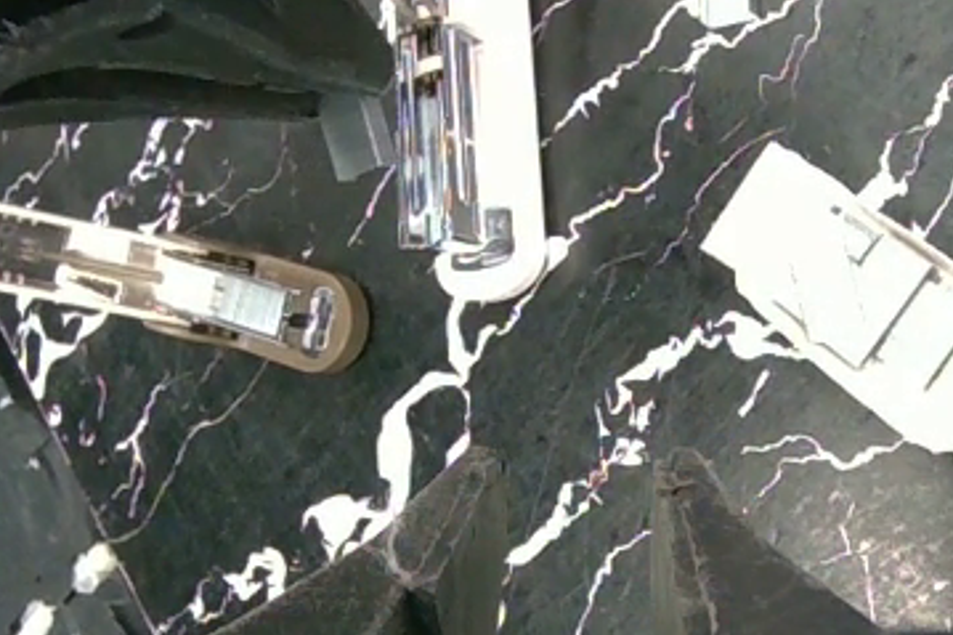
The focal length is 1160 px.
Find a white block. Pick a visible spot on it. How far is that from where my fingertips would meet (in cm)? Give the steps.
Where the fingertips would meet: pixel (570, 475), depth ≈ 14.9 cm
White block: pixel (906, 328), depth ≈ 23.3 cm
Ahead = object depth - fingertip depth = 23.3 - 14.9 = 8.4 cm
Right of the fingertips ≈ 6.3 cm
Down from the fingertips ≈ -2.0 cm
Total distance = sqrt(ahead^2 + right^2 + down^2) = sqrt(8.4^2 + 6.3^2 + (-2.0)^2) = 10.7 cm
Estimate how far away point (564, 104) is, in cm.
28.6
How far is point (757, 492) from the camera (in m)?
0.253
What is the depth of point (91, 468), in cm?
36.3
